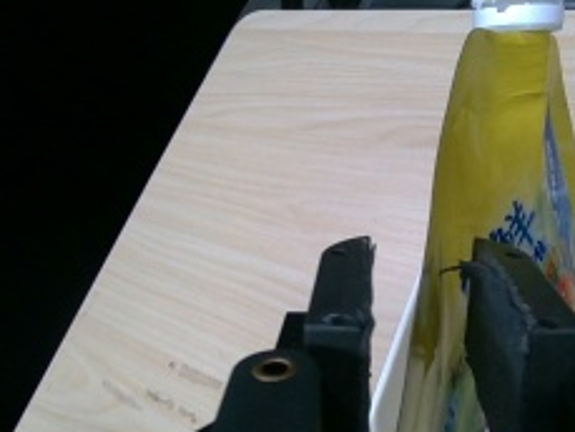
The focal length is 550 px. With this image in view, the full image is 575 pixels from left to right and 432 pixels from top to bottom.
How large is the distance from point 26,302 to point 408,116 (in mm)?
749

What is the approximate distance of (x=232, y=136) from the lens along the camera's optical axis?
1.527 ft

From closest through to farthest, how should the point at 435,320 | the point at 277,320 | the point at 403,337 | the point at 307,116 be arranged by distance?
the point at 435,320 → the point at 403,337 → the point at 277,320 → the point at 307,116

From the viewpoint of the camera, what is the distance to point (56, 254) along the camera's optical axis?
0.947 metres

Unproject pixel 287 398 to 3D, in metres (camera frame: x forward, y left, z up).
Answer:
(0.066, 0.000, -0.022)

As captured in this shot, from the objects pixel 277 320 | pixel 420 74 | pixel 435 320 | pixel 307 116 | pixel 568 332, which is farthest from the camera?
pixel 307 116

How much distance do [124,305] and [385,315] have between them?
219mm

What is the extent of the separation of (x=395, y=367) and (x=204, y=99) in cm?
35.6

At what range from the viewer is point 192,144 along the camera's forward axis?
48.7 cm

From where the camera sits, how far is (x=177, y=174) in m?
0.479

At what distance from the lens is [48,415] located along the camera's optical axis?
431 millimetres

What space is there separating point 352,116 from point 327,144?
0.028 metres

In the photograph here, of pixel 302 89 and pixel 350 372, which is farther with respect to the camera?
pixel 302 89

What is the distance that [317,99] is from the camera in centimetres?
43.4

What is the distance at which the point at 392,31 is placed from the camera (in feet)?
1.393

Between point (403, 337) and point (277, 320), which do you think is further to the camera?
point (277, 320)

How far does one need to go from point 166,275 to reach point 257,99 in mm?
162

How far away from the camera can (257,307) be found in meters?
0.374

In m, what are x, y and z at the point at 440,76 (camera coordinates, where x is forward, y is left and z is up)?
(0.381, -0.109, 0.099)

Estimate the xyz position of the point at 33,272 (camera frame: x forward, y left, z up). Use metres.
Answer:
(0.919, 0.394, -0.090)

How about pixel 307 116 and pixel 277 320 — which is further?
pixel 307 116

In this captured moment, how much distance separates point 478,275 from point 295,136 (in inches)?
13.67

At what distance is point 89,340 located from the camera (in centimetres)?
44.4
